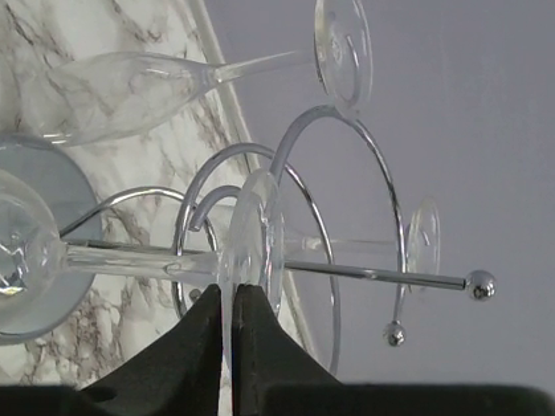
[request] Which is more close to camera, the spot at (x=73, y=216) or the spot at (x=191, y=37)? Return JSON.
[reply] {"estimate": "spot at (x=73, y=216)"}
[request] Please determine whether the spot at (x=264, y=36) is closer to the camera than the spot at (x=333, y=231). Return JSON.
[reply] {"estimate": true}
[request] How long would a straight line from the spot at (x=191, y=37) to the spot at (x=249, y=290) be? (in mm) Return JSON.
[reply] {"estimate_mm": 463}
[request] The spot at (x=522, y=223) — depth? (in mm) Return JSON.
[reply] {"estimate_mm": 593}
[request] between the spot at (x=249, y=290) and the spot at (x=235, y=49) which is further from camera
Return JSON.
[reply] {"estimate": "spot at (x=235, y=49)"}
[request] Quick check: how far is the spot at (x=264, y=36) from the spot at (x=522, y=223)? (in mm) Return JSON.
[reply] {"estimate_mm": 356}
